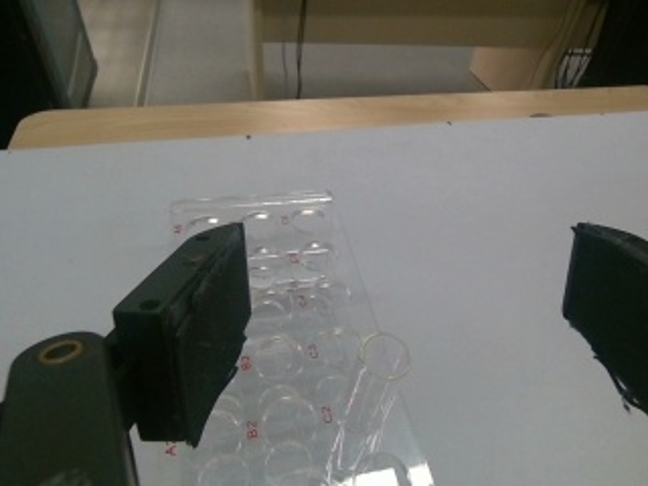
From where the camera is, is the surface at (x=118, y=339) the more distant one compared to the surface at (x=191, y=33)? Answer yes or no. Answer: no
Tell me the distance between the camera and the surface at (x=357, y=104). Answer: 49.2cm
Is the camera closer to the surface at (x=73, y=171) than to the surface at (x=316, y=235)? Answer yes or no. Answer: no
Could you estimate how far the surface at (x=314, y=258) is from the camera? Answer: 19.8cm
